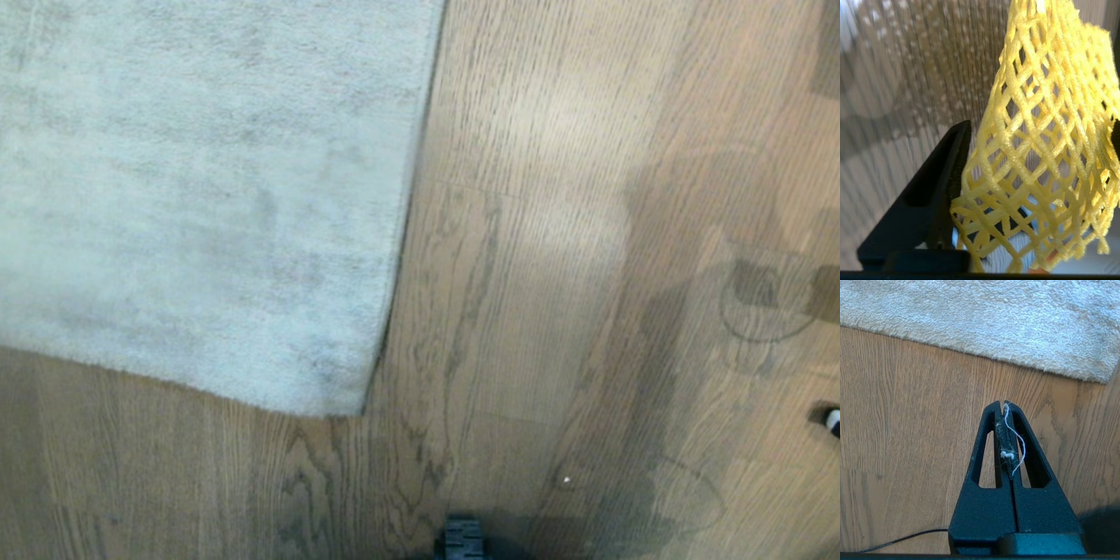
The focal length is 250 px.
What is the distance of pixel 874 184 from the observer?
0.191 meters

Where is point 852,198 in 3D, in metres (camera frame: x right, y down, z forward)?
(-0.086, 0.040, 0.187)

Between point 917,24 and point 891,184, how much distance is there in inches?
4.49

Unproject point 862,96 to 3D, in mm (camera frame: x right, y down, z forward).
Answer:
(-68, -25, 161)

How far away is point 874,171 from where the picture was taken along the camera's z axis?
0.187 meters

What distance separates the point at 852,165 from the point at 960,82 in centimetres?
9.1

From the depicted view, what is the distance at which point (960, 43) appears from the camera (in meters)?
0.180

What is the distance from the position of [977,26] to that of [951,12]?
0.021 metres

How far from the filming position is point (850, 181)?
181mm

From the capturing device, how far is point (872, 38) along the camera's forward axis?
150 millimetres

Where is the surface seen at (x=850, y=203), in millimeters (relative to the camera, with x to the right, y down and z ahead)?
(-87, 44, 188)

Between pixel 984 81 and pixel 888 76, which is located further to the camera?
pixel 984 81

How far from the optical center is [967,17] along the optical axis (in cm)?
17.3

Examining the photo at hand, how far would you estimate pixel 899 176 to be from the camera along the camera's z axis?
20.1 centimetres

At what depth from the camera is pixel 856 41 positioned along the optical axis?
0.147 metres

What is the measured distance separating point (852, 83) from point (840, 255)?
131 millimetres

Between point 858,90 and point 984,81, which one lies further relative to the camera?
point 984,81

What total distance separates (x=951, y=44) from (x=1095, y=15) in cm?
17.1

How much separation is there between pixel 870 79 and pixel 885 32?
2.8 centimetres

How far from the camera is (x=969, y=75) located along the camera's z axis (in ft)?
0.642
